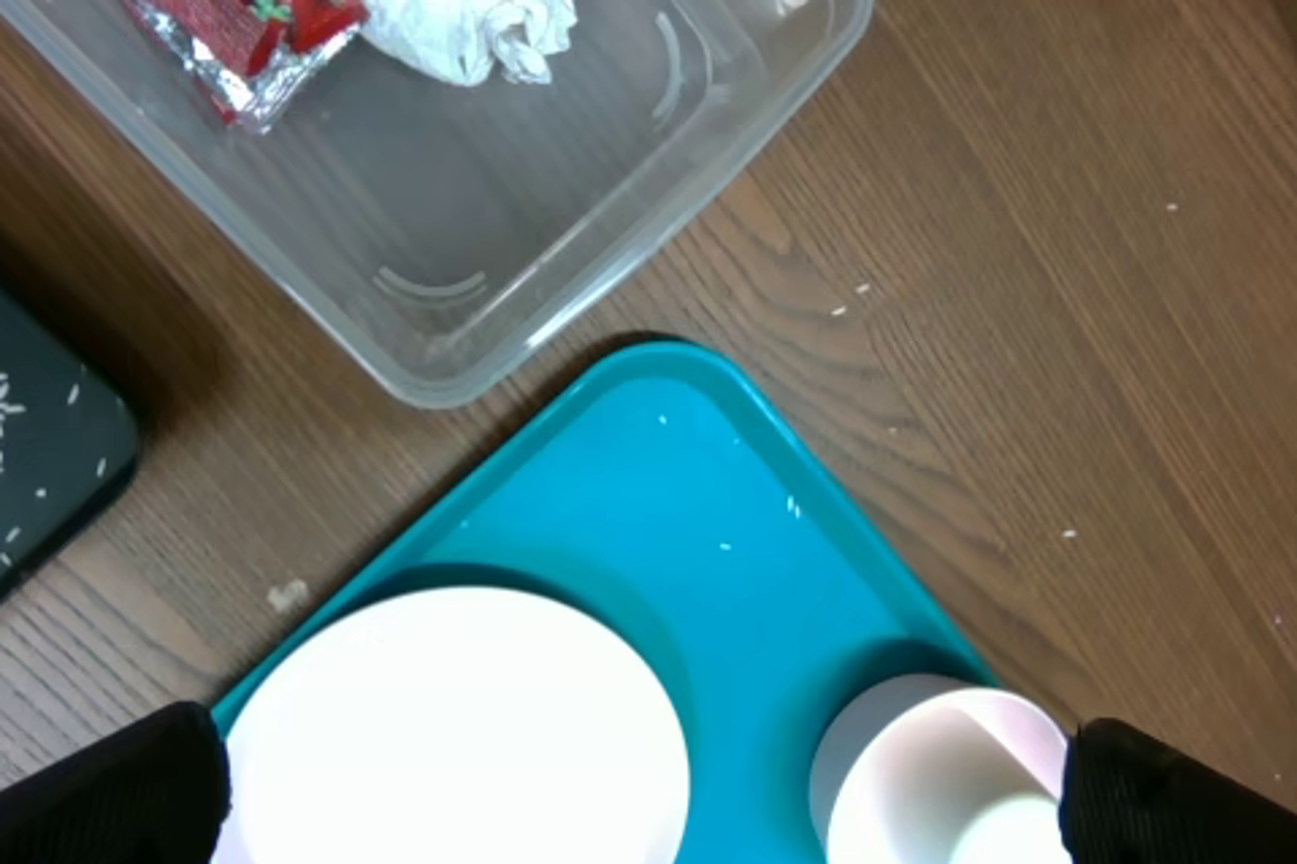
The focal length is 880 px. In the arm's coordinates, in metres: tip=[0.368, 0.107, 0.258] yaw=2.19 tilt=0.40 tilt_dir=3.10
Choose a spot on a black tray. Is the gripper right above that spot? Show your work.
Black tray: pixel (69, 442)
Where the gripper would land: (475, 435)
Offset right in the image ≈ -0.143 m
Offset up in the image ≈ 0.003 m
Image right, in the arm's axes = (cos(yaw), sin(yaw)) = (cos(2.19), sin(2.19)) = (-0.580, 0.814)
Image up, in the arm's axes = (-sin(yaw), cos(yaw)) = (-0.814, -0.580)
Move = offset right × image right + offset up × image up = -0.143 × (-0.580, 0.814) + 0.003 × (-0.814, -0.580) = (0.080, -0.118) m
Target = tip + move = (0.368, 0.107) + (0.080, -0.118) = (0.448, -0.011) m
Length of the move = √(0.080² + (-0.118)²) = 0.143 m
Lined up (within 0.02 m)? 0.143 ≥ 0.02, so no
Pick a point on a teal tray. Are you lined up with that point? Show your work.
Teal tray: pixel (653, 507)
Where the gripper would land: (475, 435)
Offset right in the image ≈ 0.072 m
Offset up in the image ≈ -0.032 m
Image right, in the arm's axes = (cos(yaw), sin(yaw)) = (cos(2.19), sin(2.19)) = (-0.580, 0.814)
Image up, in the arm's axes = (-sin(yaw), cos(yaw)) = (-0.814, -0.580)
Move = offset right × image right + offset up × image up = 0.072 × (-0.580, 0.814) + (-0.032) × (-0.814, -0.580) = (-0.016, 0.077) m
Target = tip + move = (0.368, 0.107) + (-0.016, 0.077) = (0.352, 0.184) m
Length of the move = √((-0.016)² + 0.077²) = 0.079 m
Lined up (within 0.02 m)? 0.079 ≥ 0.02, so no
